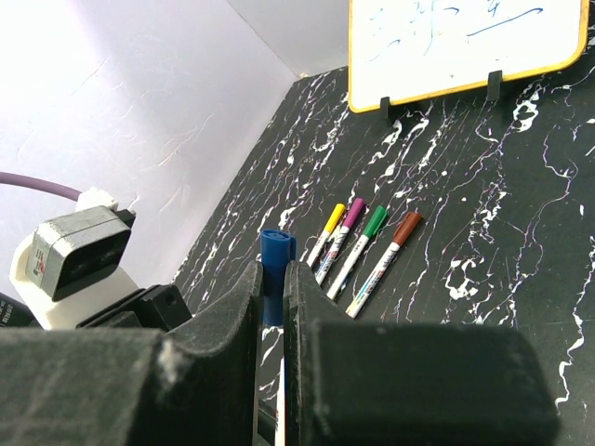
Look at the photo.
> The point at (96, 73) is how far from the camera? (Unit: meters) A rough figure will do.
~0.65 m
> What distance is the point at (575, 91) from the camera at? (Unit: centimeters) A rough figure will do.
~35 cm
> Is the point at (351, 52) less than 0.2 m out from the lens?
Nope
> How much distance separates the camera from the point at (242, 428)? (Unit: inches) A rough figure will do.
~3 in
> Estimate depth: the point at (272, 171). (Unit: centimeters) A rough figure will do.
~70 cm
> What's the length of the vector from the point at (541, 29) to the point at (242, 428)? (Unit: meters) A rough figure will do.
~0.45 m
